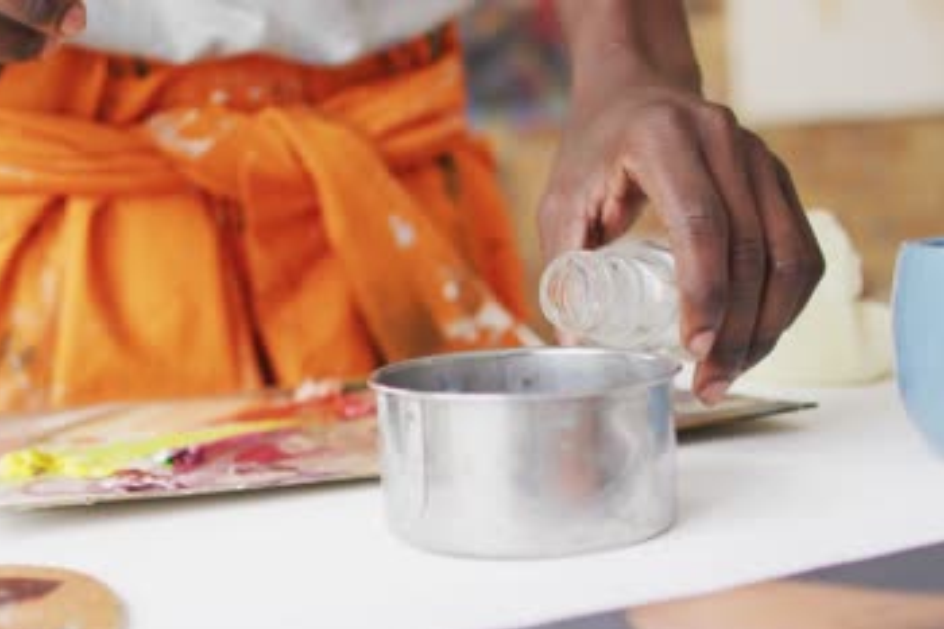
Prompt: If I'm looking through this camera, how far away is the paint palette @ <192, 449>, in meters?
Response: 0.972 meters.

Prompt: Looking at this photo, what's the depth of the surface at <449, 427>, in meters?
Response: 0.812 meters.

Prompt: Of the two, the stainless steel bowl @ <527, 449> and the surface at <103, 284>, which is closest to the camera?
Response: The stainless steel bowl @ <527, 449>.

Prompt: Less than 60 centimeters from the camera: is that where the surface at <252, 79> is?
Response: No.

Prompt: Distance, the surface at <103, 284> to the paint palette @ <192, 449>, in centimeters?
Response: 26.2 centimeters.

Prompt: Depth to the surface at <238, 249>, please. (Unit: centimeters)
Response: 123.9 centimeters.

